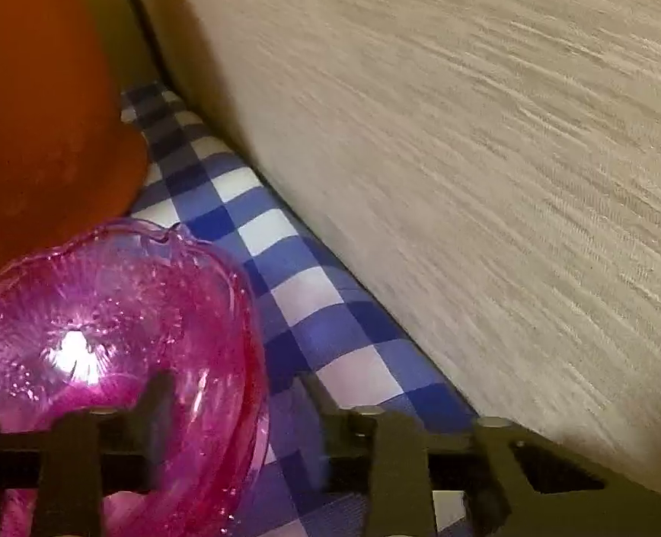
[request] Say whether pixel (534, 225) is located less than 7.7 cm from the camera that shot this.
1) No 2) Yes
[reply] 1) No
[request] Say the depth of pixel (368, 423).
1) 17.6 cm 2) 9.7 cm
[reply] 2) 9.7 cm
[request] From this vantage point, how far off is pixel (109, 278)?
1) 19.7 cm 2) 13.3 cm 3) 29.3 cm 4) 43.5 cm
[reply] 1) 19.7 cm
